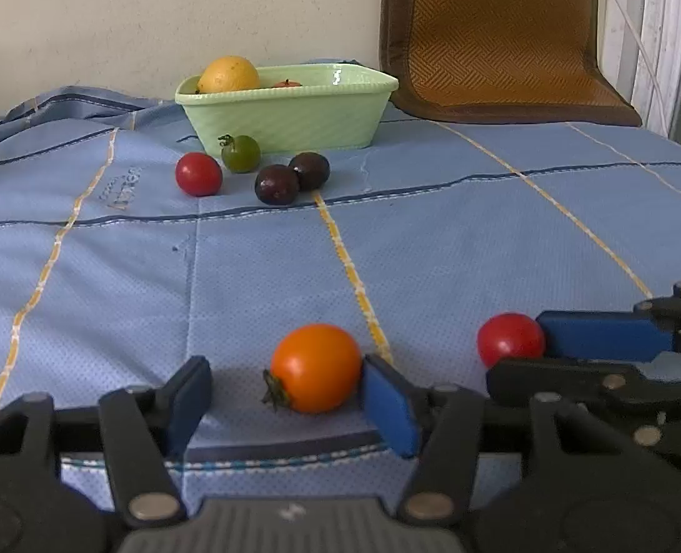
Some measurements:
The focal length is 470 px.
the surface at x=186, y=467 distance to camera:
0.135 m.
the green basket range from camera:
0.325 m.
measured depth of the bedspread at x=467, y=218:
0.269 m.
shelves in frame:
No.
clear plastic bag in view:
No.
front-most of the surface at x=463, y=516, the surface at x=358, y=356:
The surface at x=463, y=516.
